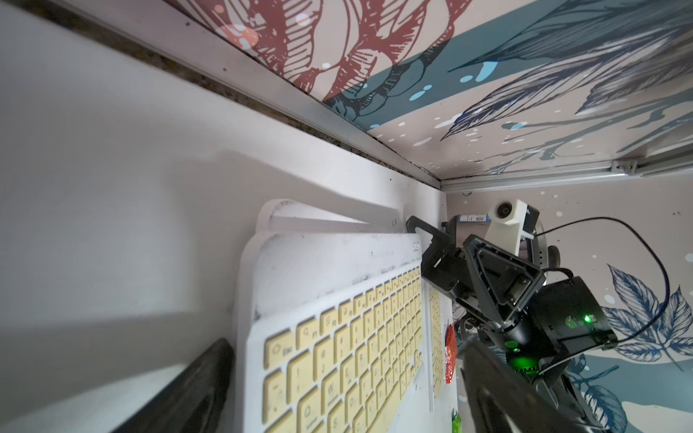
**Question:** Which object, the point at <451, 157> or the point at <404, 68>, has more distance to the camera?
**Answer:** the point at <451, 157>

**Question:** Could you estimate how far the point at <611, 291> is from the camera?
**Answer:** 22.8 inches

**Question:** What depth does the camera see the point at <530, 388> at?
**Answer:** 2.7 inches

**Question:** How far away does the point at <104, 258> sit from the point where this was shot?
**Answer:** 2.6 inches

